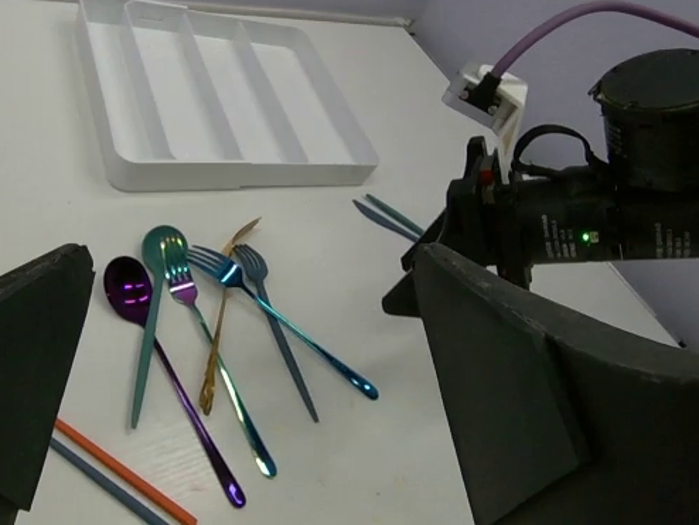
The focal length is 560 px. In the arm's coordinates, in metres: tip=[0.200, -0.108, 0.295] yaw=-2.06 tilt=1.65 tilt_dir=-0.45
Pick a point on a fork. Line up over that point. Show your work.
Fork: pixel (210, 262)
Going straight down, the gripper lands at: (93, 520)
Gap right in the picture ≈ 0.056 m
Gap up in the picture ≈ 0.210 m
Picture right, in the arm's axes = (cos(yaw), sin(yaw)) = (cos(-2.06), sin(-2.06)) = (-0.470, -0.883)
Picture up, in the arm's axes = (-sin(yaw), cos(yaw)) = (0.883, -0.470)
Move = gap right · picture right + gap up · picture up = 0.056 · (-0.470, -0.883) + 0.210 · (0.883, -0.470) = (0.159, -0.148) m
Goal = tip + move = (0.200, -0.108) + (0.159, -0.148) = (0.359, -0.256) m
Distance to move = √(0.159² + (-0.148)²) = 0.217 m
Lined up before moving (within 0.02 m)? 0.217 ≥ 0.02, so no
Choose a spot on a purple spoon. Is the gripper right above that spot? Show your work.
Purple spoon: pixel (129, 287)
Going straight down, the gripper lands at: (93, 520)
Gap right in the picture ≈ -0.009 m (measured in the arm's xy plane; from this camera angle, the point appears right of the landing spot)
Gap up in the picture ≈ 0.163 m
Picture right, in the arm's axes = (cos(yaw), sin(yaw)) = (cos(-2.06), sin(-2.06)) = (-0.470, -0.883)
Picture up, in the arm's axes = (-sin(yaw), cos(yaw)) = (0.883, -0.470)
Move = gap right · picture right + gap up · picture up = -0.009 · (-0.470, -0.883) + 0.163 · (0.883, -0.470) = (0.148, -0.069) m
Goal = tip + move = (0.200, -0.108) + (0.148, -0.069) = (0.348, -0.177) m
Distance to move = √(0.148² + (-0.069)²) = 0.163 m
Lined up (within 0.02 m)? 0.163 ≥ 0.02, so no
